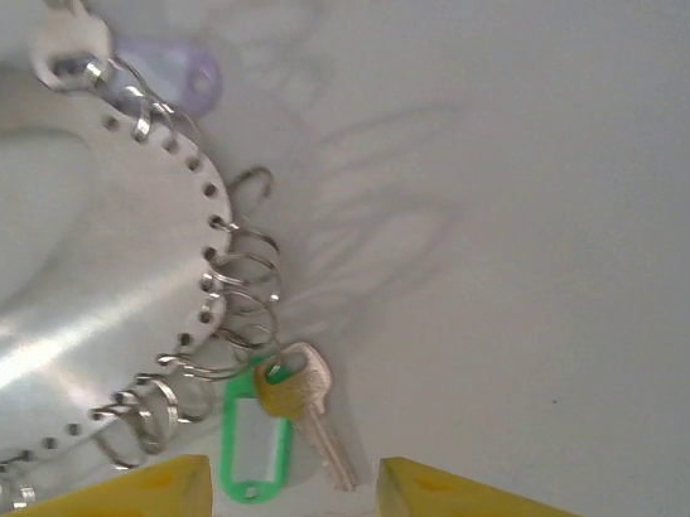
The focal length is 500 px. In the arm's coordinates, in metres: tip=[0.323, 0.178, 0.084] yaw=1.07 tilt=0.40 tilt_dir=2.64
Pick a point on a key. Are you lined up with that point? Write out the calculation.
Key: pixel (70, 32)
Spot straight below the gripper: (293, 392)
Error right in the picture: about -0.071 m
Error up in the picture: about 0.113 m
Picture right, in the arm's axes = (cos(yaw), sin(yaw)) = (cos(1.07), sin(1.07)) = (0.480, 0.877)
Picture up, in the arm's axes = (-sin(yaw), cos(yaw)) = (-0.877, 0.480)
Move = error right * picture right + error up * picture up = -0.071 * (0.480, 0.877) + 0.113 * (-0.877, 0.480) = (-0.133, -0.008) m
New position = tip + move = (0.323, 0.178) + (-0.133, -0.008) = (0.190, 0.170) m
Length of the move = sqrt((-0.133)^2 + (-0.008)^2) = 0.133 m
Lined up (within 0.02 m)? 0.133 >= 0.02, so no
